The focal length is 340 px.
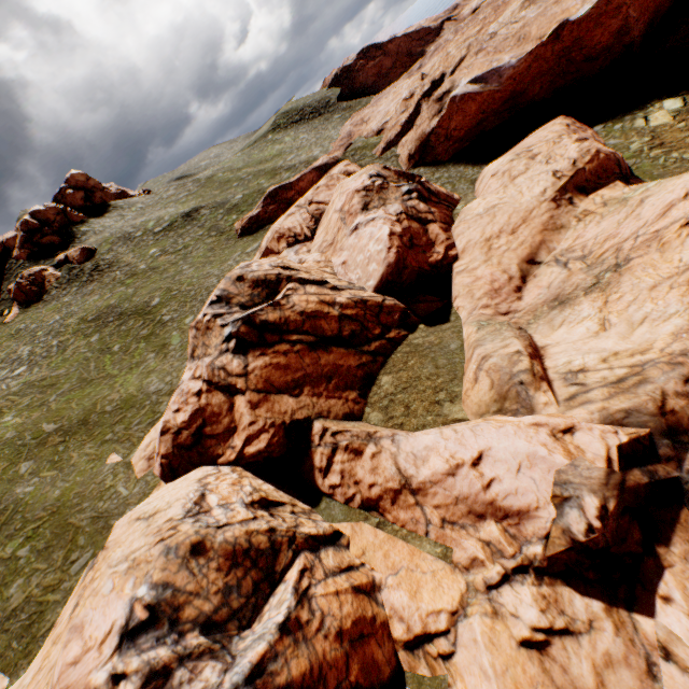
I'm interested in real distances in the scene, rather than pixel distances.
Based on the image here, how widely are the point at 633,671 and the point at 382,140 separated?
51389 mm

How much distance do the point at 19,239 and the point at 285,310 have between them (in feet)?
184

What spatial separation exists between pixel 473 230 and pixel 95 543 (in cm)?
3013

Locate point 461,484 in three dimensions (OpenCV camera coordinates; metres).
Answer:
(4.77, 5.73, 14.05)

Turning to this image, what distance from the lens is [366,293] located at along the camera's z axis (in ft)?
78.8

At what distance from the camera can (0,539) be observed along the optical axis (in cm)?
2039

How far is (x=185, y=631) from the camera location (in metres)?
10.4

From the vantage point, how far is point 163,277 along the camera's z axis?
135 ft

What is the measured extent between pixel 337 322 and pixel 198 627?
49.9ft

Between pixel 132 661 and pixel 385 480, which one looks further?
pixel 385 480

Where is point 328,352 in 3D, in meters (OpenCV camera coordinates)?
(-0.92, 0.48, 20.38)

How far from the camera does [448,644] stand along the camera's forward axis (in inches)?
461

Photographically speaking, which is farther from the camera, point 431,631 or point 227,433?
point 227,433

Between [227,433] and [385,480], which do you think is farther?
[227,433]

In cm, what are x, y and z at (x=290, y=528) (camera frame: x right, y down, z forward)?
(-216, 729, 1369)

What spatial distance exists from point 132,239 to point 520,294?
52869 mm

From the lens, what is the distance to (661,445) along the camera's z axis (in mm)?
11969

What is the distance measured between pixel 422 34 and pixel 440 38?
148 inches

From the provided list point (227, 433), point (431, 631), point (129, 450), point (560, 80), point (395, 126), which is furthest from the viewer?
point (395, 126)

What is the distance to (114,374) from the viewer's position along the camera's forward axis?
99.1 feet

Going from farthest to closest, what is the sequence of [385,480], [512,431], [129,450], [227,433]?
[129,450] → [227,433] → [385,480] → [512,431]

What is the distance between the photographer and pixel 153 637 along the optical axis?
394 inches

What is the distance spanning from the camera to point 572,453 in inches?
489
